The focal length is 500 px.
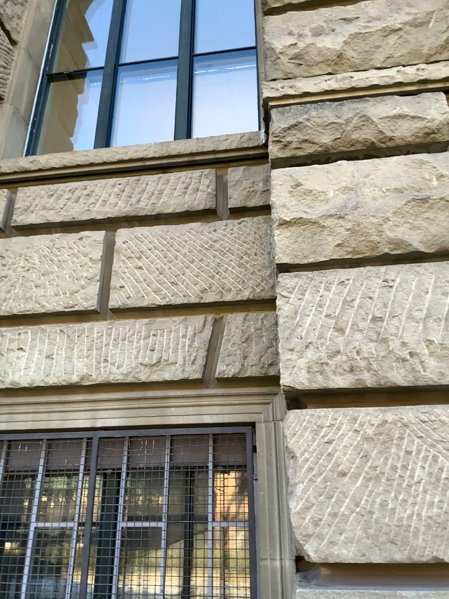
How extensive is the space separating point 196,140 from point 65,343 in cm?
127

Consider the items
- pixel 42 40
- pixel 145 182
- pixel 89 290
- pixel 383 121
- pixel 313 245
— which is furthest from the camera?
pixel 42 40

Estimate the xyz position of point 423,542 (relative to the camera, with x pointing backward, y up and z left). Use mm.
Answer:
(-1413, -711, -569)

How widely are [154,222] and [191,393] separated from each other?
89 cm

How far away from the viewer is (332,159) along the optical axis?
2119mm

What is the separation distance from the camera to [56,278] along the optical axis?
2439mm

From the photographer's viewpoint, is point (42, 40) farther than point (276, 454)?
Yes

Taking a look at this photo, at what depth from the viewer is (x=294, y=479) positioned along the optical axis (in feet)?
5.05

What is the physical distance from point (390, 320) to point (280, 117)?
3.48ft

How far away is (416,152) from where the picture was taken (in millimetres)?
2031

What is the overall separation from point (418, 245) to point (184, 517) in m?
1.51

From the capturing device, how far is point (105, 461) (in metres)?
2.22

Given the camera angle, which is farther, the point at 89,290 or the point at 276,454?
the point at 89,290

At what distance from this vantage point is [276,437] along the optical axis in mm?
1995

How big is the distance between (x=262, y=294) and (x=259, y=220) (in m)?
0.40

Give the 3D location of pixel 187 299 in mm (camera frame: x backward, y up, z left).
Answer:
(-2283, -29, 168)

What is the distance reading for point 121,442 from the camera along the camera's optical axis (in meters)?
2.22

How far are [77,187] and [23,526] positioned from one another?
1.64 metres

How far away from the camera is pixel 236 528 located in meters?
2.20

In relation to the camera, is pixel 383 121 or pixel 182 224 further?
pixel 182 224

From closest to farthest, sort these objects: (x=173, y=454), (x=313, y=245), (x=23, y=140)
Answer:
1. (x=313, y=245)
2. (x=173, y=454)
3. (x=23, y=140)

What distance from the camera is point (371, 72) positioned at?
2271 millimetres

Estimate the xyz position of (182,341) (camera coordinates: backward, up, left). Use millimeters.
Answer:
(-2211, -216, 183)
